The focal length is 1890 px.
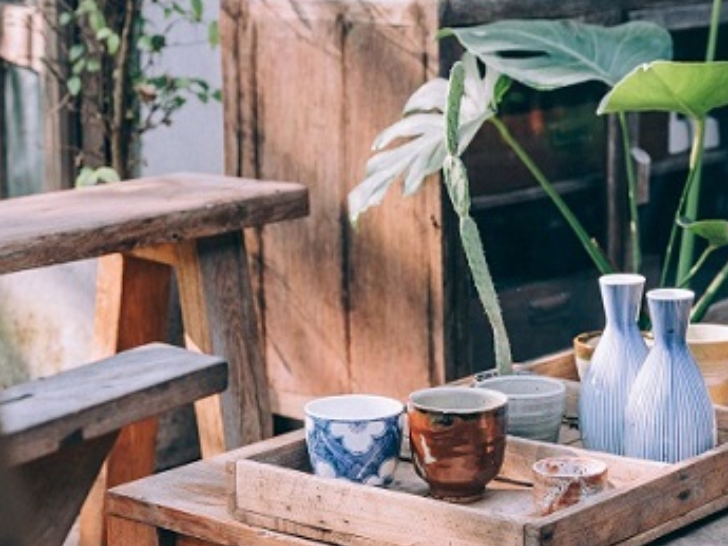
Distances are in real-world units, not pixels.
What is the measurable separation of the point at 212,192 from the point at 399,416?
0.96m

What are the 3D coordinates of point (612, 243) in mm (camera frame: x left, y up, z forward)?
(-476, 57, 3606)

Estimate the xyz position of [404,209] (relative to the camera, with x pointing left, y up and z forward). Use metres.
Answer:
(-0.07, 0.11, 3.26)

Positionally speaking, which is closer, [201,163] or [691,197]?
[691,197]

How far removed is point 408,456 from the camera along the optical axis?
221cm

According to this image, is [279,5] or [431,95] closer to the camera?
[431,95]

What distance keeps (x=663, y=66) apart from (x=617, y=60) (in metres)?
0.29

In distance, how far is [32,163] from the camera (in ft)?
14.5

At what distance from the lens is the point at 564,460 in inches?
80.3

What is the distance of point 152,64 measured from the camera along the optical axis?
4.08 meters

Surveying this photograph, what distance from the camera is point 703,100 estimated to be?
2356mm

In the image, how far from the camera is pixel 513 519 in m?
1.76

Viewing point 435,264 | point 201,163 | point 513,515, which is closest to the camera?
point 513,515

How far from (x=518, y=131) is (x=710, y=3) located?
23.8 inches

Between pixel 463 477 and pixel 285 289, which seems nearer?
pixel 463 477

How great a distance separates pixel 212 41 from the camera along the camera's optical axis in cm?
378

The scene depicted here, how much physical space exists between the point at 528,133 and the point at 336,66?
1.30ft

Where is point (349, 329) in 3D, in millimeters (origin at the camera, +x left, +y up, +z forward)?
(27, -103, 3410)

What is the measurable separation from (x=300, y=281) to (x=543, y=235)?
0.47 metres

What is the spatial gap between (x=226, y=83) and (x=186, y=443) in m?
0.68

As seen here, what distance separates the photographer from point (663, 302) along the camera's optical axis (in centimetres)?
208

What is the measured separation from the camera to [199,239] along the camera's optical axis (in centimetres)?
290

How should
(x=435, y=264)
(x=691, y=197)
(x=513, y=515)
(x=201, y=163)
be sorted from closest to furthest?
(x=513, y=515) < (x=691, y=197) < (x=435, y=264) < (x=201, y=163)
